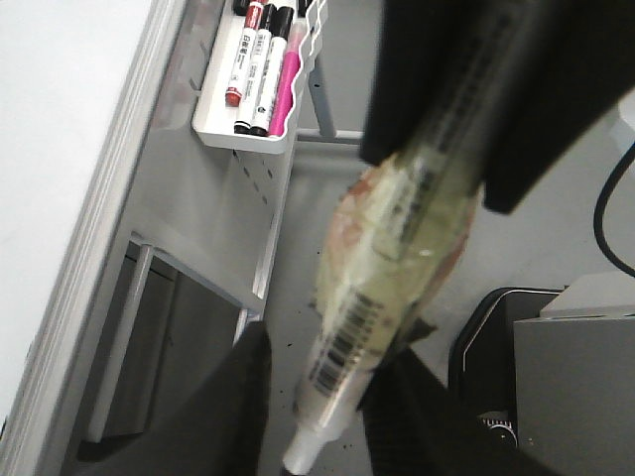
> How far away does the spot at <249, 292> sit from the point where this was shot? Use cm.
60.1 cm.
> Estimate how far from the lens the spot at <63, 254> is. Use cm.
23.8 cm.
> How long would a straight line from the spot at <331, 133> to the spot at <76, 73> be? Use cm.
88.7 cm.
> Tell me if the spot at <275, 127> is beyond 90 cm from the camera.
Nope.
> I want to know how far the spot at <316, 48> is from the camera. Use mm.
501 mm.
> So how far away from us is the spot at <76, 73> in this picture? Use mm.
252 mm.
